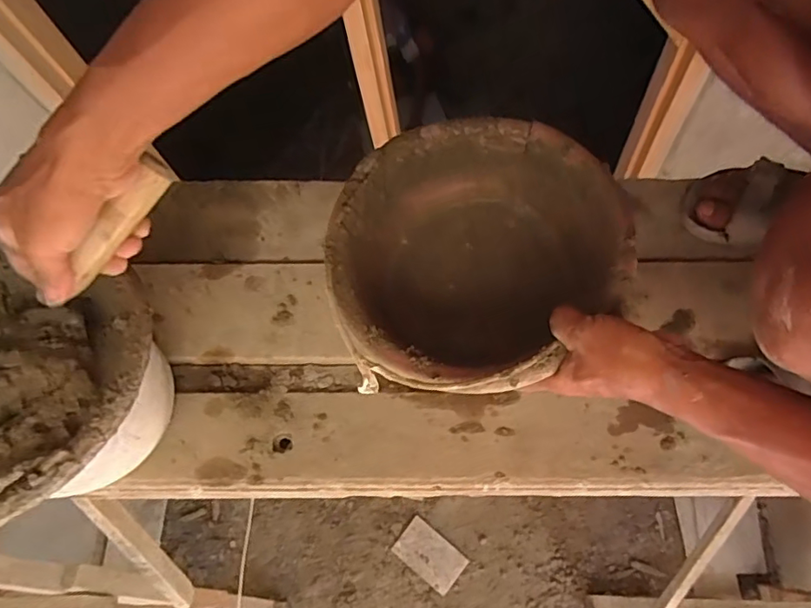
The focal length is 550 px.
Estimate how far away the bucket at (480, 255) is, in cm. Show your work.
Endpoints: (323, 257), (637, 257)
Physical size ≈ 27.6 cm
Size in the image = 637 − 323 = 314 px
Depth = focal length × physical size ÷ size in the image = 550 × 27.6 ÷ 314 = 48.3 cm
